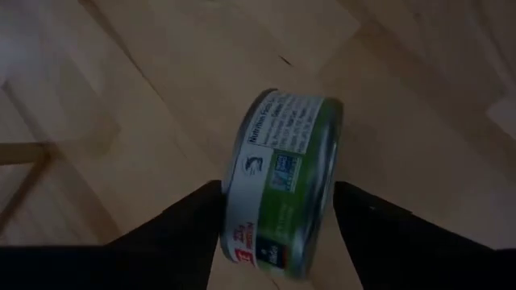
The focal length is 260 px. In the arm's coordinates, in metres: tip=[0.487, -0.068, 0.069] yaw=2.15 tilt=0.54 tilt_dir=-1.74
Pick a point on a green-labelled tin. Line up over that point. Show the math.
Green-labelled tin: pixel (276, 184)
Where the gripper would land: (284, 193)
Error right in the image ~ 0.006 m, after correcting for the viewing angle (in raw pixels, the point is left of the landing spot)
Error up in the image ~ 0.007 m
Image right, in the arm's axes = (cos(yaw), sin(yaw)) = (cos(2.15), sin(2.15)) = (-0.547, 0.837)
Image up, in the arm's axes = (-sin(yaw), cos(yaw)) = (-0.837, -0.547)
Move = error right * image right + error up * image up = 0.006 * (-0.547, 0.837) + 0.007 * (-0.837, -0.547) = (-0.009, 0.001) m
Goal = tip + move = (0.487, -0.068) + (-0.009, 0.001) = (0.478, -0.067) m
Length of the move = sqrt((-0.009)**2 + 0.001**2) = 0.009 m
Lined up to begin with (within 0.02 m)? 0.009 < 0.02, so yes
